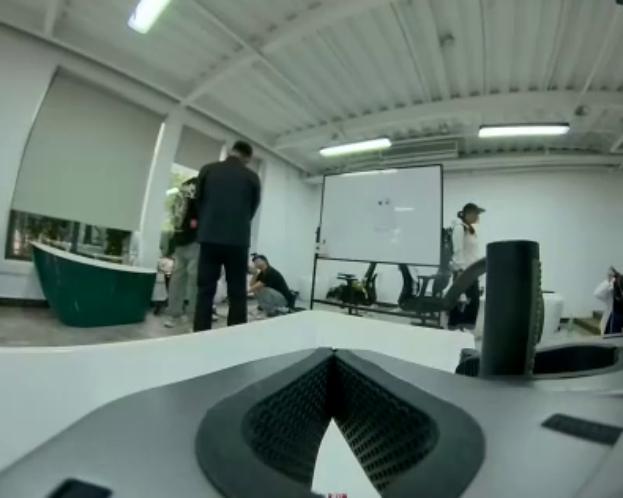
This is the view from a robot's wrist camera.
At what distance from the camera does the spot at pixel [387, 172] appear?
A) 1.01 meters B) 2.07 meters
Answer:
B
Who's farther from the camera here, the spot at pixel [138, 194] or the spot at pixel [420, 84]?
A) the spot at pixel [138, 194] B) the spot at pixel [420, 84]
Answer:
A
Say the depth of the spot at pixel [448, 30].
A) 0.88 meters B) 1.41 meters
Answer:
B
What's the spatial distance between the spot at pixel [387, 172] and the spot at pixel [402, 70]?
A) 4.02 meters B) 1.23 meters C) 2.22 meters
Answer:
B
the depth at the spot at pixel [152, 186]?
A) 11.66 meters B) 5.62 meters C) 2.71 meters D) 1.31 meters
Answer:
C
